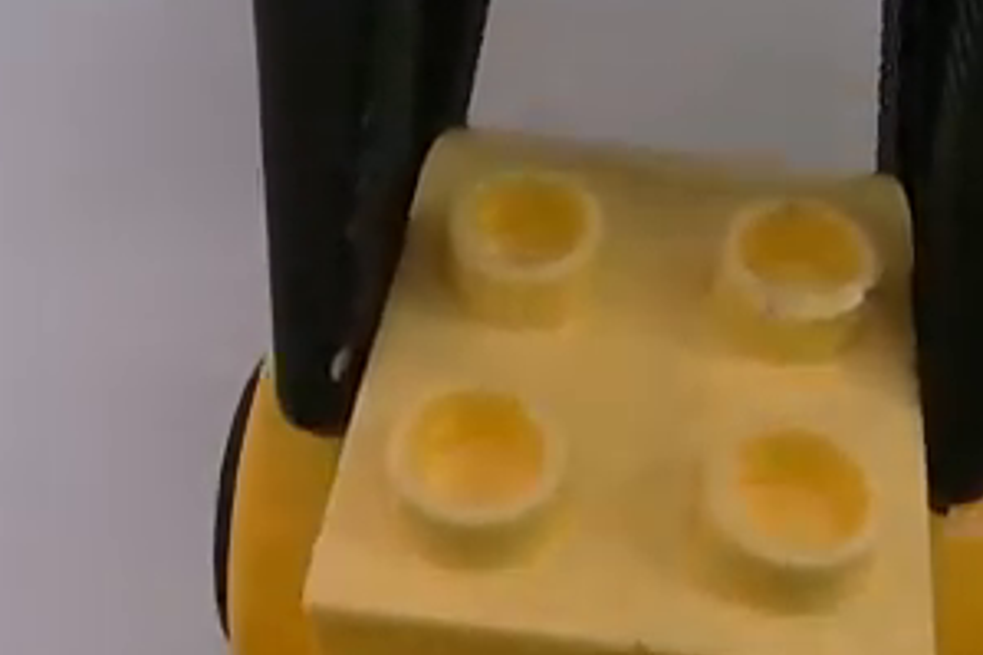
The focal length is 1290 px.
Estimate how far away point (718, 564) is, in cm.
6.5
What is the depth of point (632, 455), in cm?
6.9
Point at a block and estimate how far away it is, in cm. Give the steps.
Pixel: (623, 557)
Endpoints: (346, 438), (924, 503)
Apparent span = sqrt((924 - 346)**2 + (503 - 438)**2) = 582 px
Actual span ~ 3.1 cm
Depth = focal length * actual span / apparent span = 1290 * 3.1 / 582 = 6.9 cm
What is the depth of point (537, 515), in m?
0.065
